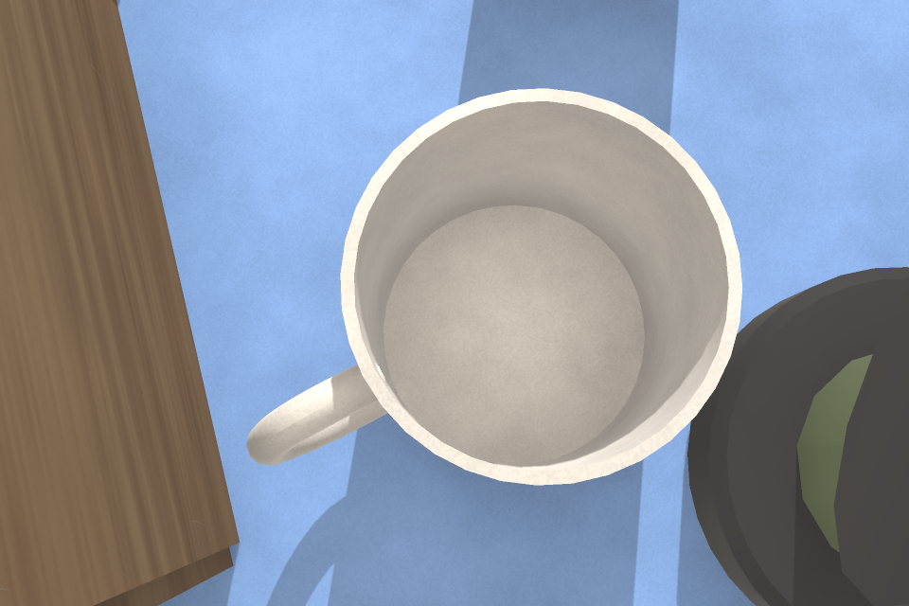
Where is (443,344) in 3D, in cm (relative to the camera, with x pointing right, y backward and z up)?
(-0.3, -32.5, -1.3)

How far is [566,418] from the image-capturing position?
322 millimetres

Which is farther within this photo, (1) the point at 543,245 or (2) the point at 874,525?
(1) the point at 543,245

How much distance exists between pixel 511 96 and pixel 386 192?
0.118ft

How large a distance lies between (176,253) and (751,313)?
0.610ft

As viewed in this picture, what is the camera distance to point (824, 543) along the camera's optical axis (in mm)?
286

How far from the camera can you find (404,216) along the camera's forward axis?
0.908 ft

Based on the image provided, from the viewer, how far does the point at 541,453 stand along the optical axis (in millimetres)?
320

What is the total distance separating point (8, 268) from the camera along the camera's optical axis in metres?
0.19

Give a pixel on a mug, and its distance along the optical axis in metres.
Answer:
(528, 294), 0.327 metres

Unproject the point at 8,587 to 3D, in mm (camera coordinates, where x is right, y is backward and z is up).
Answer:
(-68, -158, -43)

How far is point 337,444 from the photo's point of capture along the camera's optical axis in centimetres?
32.5

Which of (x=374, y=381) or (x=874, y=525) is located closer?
(x=874, y=525)

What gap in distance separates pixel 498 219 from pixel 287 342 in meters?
0.08

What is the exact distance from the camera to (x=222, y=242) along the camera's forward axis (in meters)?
0.33

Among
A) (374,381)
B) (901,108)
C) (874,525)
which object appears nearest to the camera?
(874,525)

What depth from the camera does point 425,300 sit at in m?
0.33

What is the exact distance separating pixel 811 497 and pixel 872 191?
112mm
